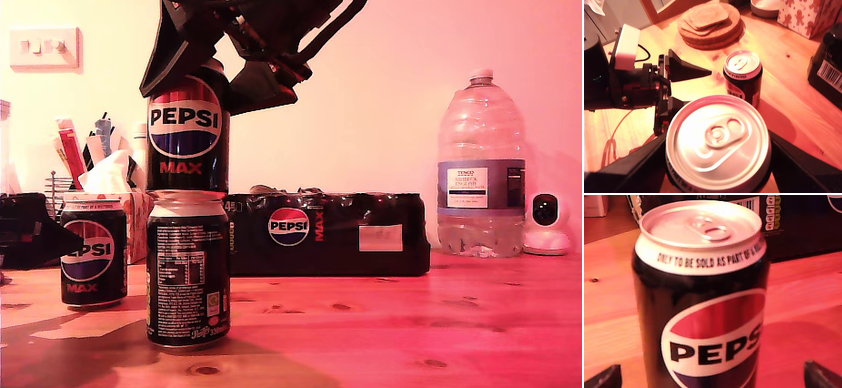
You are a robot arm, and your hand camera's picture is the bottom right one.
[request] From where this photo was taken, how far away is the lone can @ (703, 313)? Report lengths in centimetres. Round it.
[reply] I'd estimate 14 cm.
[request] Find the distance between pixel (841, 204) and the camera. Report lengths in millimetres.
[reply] Estimated at 354 mm.
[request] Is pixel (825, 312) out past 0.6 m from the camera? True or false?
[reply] False.
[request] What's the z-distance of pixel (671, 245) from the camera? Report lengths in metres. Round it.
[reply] I'd estimate 0.13 m.
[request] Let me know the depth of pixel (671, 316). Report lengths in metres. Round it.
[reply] Roughly 0.14 m.
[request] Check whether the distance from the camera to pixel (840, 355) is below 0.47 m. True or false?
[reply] True.
